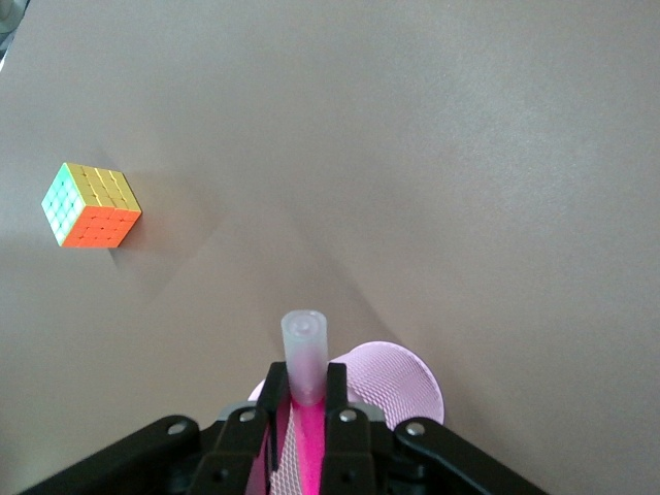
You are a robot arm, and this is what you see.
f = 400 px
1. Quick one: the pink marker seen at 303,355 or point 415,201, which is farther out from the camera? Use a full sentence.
Of point 415,201 and the pink marker seen at 303,355, the more remote from the camera is point 415,201.
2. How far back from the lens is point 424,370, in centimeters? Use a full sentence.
Seen from the camera, point 424,370 lies at a depth of 25.8 cm.
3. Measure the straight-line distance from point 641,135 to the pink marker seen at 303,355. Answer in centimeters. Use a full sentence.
The distance of point 641,135 from the pink marker seen at 303,355 is about 20.4 cm.
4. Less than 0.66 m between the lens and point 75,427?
Yes
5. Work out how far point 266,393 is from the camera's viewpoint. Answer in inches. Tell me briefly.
Point 266,393 appears at a camera distance of 5.3 in.
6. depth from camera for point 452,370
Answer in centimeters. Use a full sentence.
Relative to the camera, point 452,370 sits at a depth of 25.2 cm.
